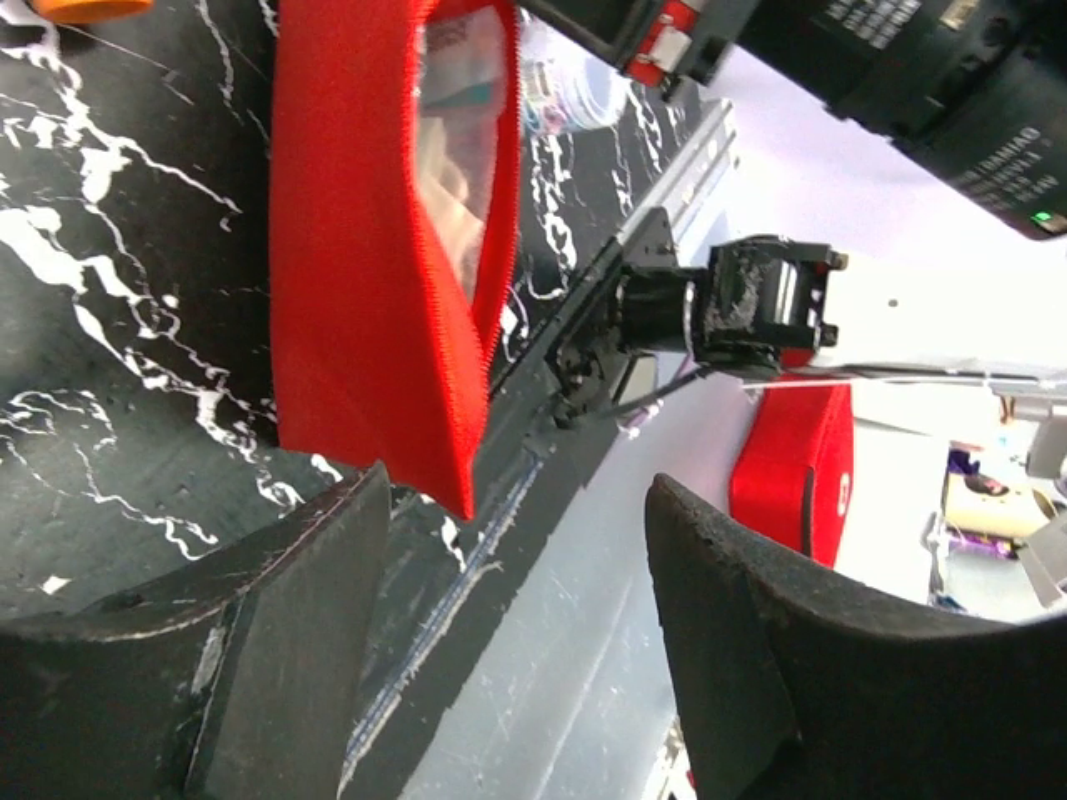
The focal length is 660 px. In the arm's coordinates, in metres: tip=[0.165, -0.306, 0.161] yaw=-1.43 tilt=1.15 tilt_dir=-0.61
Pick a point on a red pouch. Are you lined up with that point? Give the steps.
Red pouch: pixel (394, 162)
Where the gripper would land if lowered straight down: (173, 426)
Offset right in the image ~ -0.005 m, ignoring height (the point only appears right of the landing spot because of the viewpoint)
Offset up in the image ~ 0.074 m
Image right, in the arm's axes = (cos(yaw), sin(yaw)) = (cos(-1.43), sin(-1.43)) = (0.140, -0.990)
Image up, in the arm's axes = (-sin(yaw), cos(yaw)) = (0.990, 0.140)
Move = offset right * image right + offset up * image up = -0.005 * (0.140, -0.990) + 0.074 * (0.990, 0.140) = (0.073, 0.015) m
New position = tip + move = (0.165, -0.306) + (0.073, 0.015) = (0.238, -0.291) m
Length of the move = sqrt(0.073**2 + 0.015**2) = 0.075 m
Lined up (within 0.02 m)? 0.075 >= 0.02, so no
